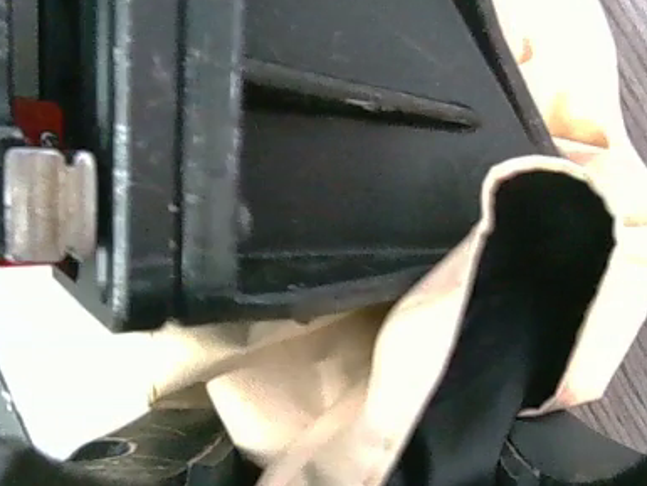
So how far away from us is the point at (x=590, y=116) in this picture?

I'd say 13.1 cm.

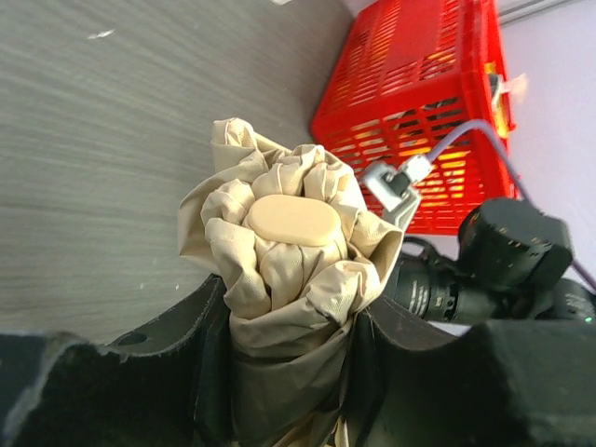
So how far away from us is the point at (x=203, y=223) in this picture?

I'd say 11.7 cm.

